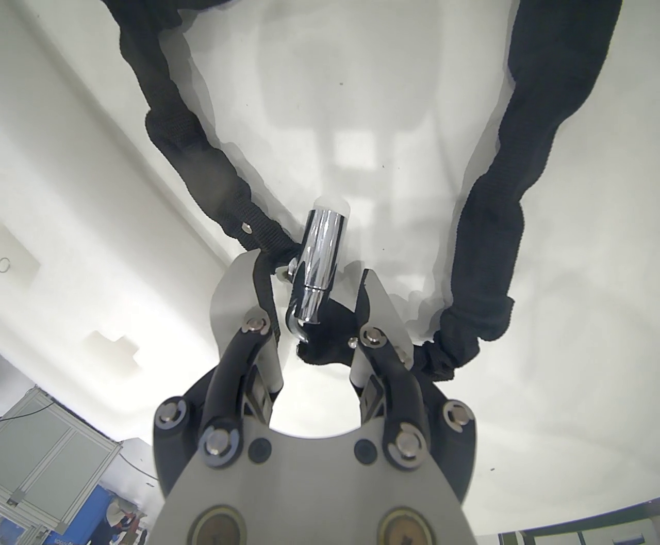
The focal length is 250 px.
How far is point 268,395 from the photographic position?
8.7cm

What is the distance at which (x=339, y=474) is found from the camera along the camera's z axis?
54mm

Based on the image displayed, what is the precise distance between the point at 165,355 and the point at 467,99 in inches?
7.76

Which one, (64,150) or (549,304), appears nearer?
(64,150)

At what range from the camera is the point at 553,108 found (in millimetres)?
75

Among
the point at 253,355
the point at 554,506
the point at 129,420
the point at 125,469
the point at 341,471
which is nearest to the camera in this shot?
the point at 341,471

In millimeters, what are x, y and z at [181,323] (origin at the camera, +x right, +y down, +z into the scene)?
(-69, 24, 125)

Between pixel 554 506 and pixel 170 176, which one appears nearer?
pixel 170 176

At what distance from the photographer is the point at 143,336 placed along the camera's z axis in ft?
0.47

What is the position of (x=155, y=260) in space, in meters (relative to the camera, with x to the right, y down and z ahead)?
(-0.075, -0.008, 0.114)

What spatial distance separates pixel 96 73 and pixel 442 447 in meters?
0.21

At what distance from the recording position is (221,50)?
0.10 meters

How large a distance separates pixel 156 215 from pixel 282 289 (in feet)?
0.25

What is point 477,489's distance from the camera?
23.1cm

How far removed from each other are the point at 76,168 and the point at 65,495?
122.01 inches

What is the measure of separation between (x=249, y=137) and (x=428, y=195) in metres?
0.09

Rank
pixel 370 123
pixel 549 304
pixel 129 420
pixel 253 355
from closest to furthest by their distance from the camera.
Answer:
pixel 253 355 < pixel 370 123 < pixel 549 304 < pixel 129 420

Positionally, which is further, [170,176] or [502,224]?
[170,176]

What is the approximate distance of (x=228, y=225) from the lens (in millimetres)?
119

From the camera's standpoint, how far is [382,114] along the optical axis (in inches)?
3.84

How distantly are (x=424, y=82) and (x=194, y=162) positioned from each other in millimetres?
98

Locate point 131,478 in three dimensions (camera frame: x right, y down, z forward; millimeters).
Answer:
(-2450, 2675, 3032)

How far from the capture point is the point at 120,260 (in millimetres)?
113
